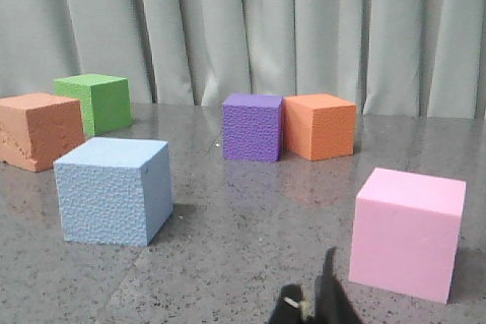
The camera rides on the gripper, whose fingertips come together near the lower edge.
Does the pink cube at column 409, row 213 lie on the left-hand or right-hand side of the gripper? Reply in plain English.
The answer is right.
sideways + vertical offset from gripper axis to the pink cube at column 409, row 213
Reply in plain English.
You'd move 58 millimeters to the right and 49 millimeters down.
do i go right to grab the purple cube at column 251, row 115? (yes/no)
No
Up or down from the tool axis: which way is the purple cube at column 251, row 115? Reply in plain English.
You'd move down.
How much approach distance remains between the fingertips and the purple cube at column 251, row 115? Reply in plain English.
Around 420 millimeters to go.
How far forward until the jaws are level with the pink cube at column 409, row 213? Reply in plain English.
Approximately 172 millimeters.
